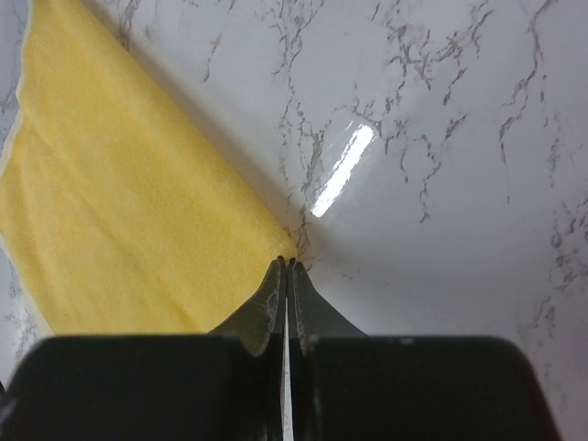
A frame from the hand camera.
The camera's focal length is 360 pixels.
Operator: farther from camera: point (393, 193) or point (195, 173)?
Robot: point (195, 173)
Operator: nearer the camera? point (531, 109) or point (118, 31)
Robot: point (531, 109)
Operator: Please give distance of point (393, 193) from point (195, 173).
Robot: about 9.7 cm
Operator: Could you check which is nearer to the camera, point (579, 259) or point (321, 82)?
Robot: point (579, 259)
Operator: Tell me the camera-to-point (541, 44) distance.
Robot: about 10.9 cm
